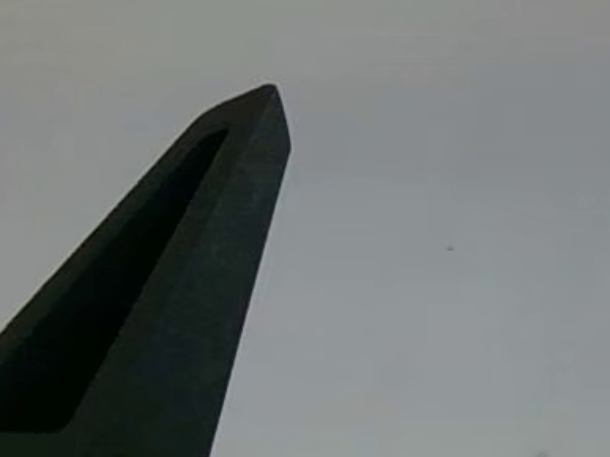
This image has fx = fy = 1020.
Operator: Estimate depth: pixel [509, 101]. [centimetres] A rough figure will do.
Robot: 33 centimetres
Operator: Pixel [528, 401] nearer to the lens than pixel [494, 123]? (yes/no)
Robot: Yes
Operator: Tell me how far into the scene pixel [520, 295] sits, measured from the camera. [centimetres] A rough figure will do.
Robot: 28 centimetres
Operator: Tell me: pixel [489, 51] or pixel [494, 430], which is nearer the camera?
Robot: Pixel [494, 430]
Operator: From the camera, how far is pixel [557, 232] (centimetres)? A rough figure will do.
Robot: 29 centimetres
